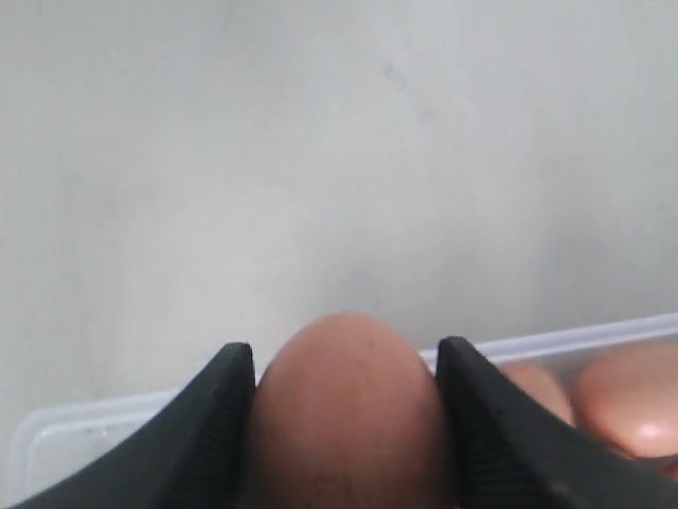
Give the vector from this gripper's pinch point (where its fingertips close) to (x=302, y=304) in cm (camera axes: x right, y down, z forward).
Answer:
(-1.7, -0.3, 10.3)

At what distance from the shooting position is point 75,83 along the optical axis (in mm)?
230

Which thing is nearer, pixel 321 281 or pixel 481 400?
pixel 481 400

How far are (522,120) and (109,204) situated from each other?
0.650ft

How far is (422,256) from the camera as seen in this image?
23.7 centimetres

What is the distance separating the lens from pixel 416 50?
0.26m

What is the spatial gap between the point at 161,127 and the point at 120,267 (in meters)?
0.06

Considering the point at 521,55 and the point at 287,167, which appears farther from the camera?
the point at 521,55

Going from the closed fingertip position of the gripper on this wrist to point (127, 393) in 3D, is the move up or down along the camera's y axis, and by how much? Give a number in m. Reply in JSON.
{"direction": "down", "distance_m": 0.029}

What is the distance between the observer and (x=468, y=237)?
243 mm

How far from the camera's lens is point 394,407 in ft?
0.31

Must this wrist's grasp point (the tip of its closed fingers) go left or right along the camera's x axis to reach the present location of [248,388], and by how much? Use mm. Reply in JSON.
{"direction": "left", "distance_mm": 20}

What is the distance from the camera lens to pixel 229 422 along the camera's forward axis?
3.79 inches

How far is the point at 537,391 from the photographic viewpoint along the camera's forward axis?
187 millimetres

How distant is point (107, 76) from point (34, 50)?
0.108ft

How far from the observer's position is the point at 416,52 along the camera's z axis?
26.1 cm

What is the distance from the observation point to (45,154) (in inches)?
8.72

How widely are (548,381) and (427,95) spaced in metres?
0.14

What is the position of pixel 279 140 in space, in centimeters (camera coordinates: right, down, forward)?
(-2.7, -4.3, 23.9)

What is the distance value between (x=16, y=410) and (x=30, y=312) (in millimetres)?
37

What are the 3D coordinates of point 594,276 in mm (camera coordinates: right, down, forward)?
(121, 20, 249)

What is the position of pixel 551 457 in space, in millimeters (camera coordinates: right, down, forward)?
(29, 30, 71)

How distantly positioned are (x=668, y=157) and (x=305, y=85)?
0.19m

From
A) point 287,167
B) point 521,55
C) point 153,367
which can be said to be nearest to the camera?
point 153,367

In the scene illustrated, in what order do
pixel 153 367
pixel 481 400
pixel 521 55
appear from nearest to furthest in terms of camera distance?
pixel 481 400 < pixel 153 367 < pixel 521 55

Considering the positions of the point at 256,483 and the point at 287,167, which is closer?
the point at 256,483

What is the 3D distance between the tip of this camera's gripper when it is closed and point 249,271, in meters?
0.11
